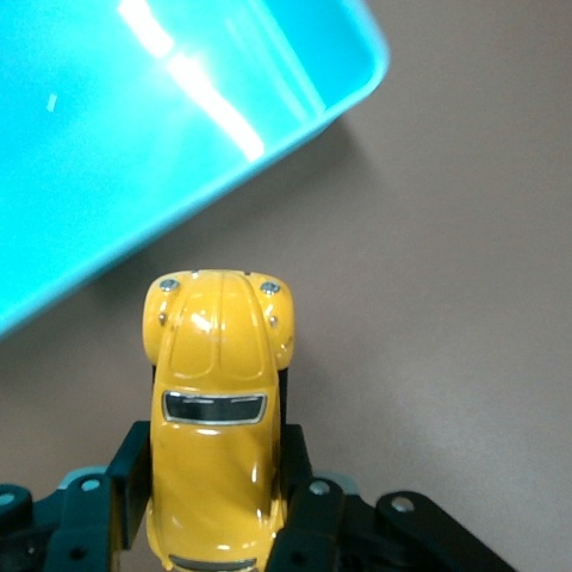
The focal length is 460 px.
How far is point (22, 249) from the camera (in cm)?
31.8
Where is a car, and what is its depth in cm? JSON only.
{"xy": [216, 411], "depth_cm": 13.1}
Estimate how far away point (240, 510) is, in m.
0.13
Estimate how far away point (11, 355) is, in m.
0.33
